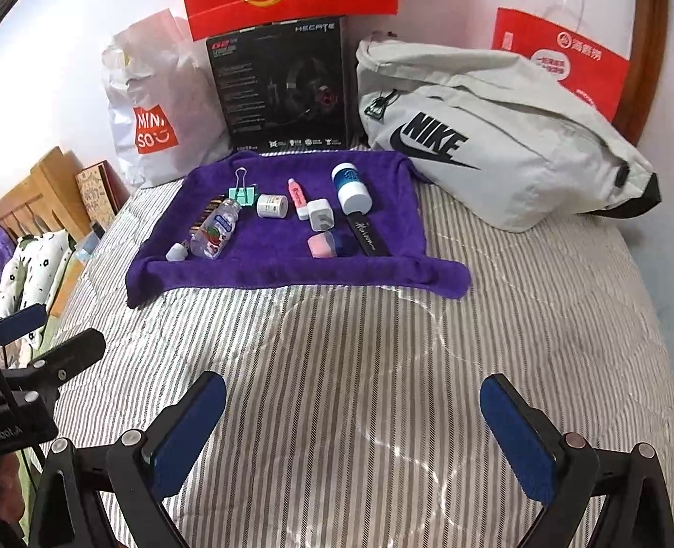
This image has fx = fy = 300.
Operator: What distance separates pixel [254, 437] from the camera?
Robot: 218 millimetres
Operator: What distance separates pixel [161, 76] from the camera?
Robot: 312 millimetres
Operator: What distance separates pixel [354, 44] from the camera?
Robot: 362 millimetres
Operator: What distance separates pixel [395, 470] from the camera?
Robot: 192 millimetres
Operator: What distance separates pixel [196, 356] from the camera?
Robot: 271 millimetres
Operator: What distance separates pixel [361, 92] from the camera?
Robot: 406 millimetres
